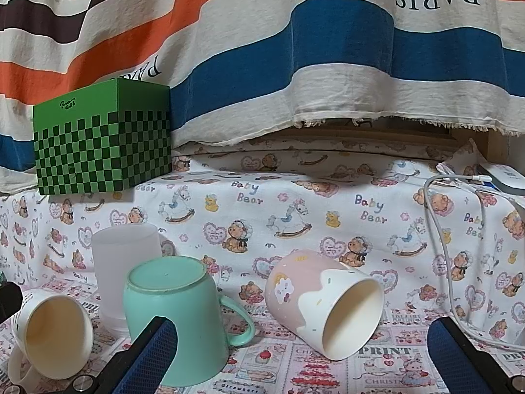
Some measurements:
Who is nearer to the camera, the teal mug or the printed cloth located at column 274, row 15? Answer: teal mug
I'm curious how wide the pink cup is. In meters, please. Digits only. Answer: 0.075
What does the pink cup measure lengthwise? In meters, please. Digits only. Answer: 0.117
